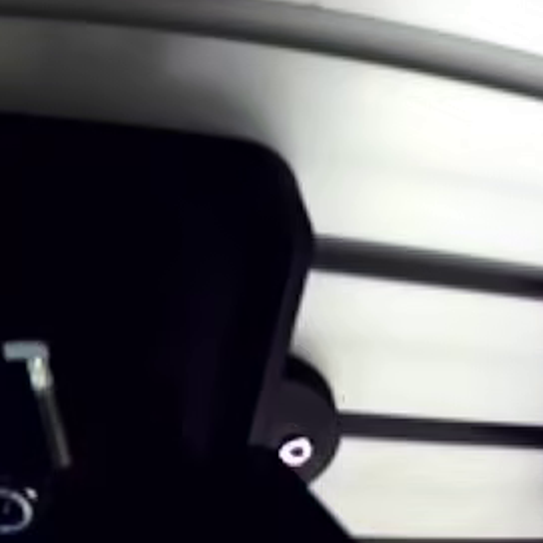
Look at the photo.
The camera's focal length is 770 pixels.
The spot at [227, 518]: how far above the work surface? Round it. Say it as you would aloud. Three inches
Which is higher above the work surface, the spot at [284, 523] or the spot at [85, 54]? The spot at [284, 523]
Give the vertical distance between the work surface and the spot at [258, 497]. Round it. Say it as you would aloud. Three inches
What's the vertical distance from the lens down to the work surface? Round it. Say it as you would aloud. Six inches
